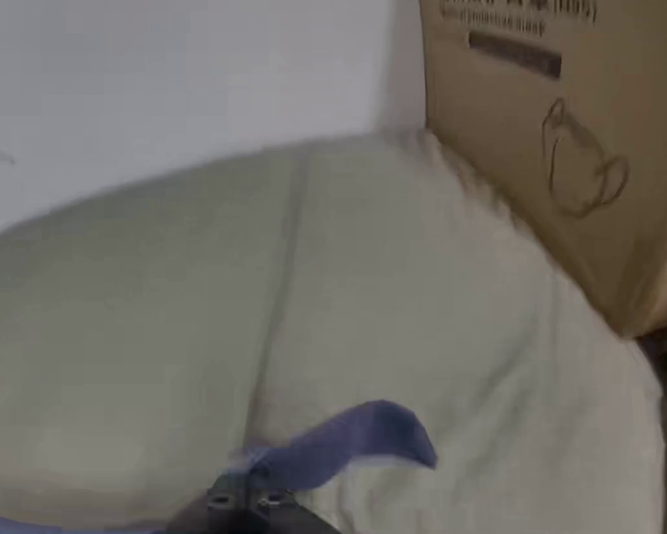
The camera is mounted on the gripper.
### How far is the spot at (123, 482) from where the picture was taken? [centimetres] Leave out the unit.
22.6

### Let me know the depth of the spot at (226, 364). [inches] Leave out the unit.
12.6

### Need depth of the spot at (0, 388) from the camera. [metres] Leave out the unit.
0.297

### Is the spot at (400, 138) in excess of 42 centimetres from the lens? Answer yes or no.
Yes.

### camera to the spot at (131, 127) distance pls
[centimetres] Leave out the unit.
63.7

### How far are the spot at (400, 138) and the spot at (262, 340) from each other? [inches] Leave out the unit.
21.2

